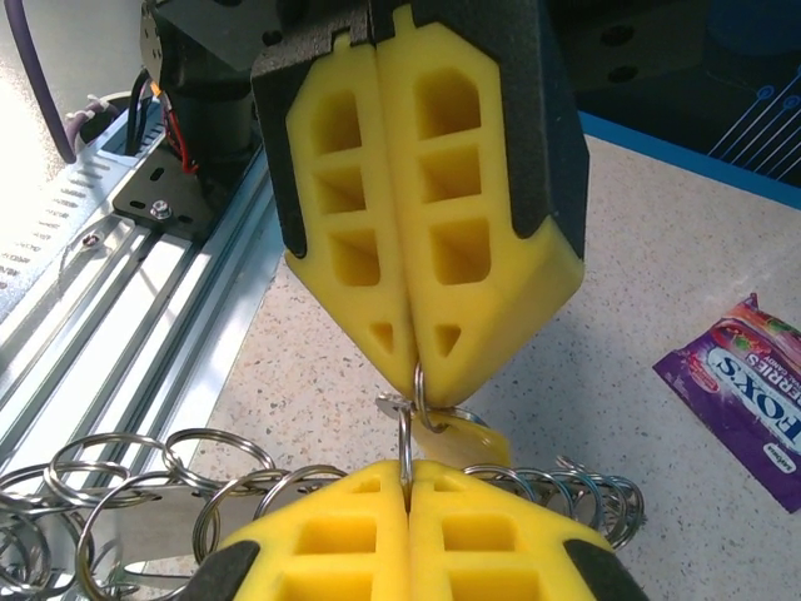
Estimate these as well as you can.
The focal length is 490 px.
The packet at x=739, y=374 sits 40 cm from the gripper's fingertips.
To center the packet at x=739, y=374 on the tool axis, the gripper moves 26 cm right and 15 cm down.
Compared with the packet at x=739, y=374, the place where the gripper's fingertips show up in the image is lower.
